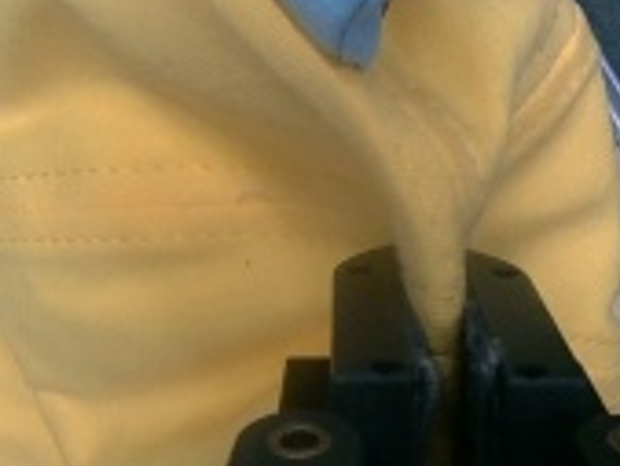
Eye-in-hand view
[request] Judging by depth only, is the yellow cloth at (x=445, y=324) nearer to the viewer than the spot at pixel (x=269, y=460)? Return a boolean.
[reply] False
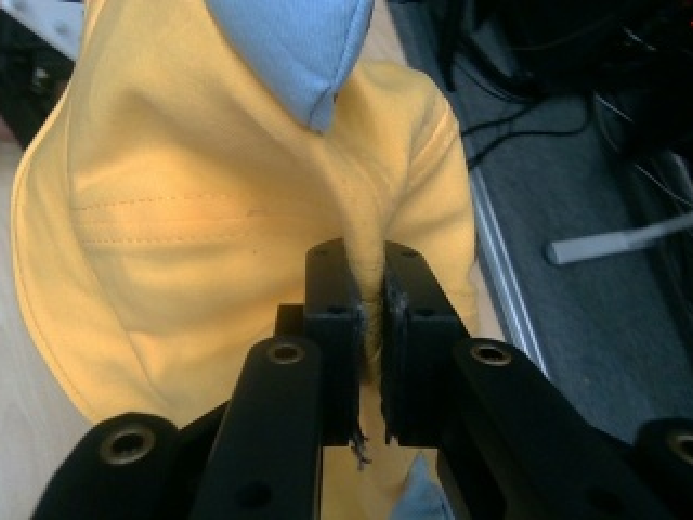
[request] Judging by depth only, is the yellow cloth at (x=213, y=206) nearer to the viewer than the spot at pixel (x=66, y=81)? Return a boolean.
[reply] True
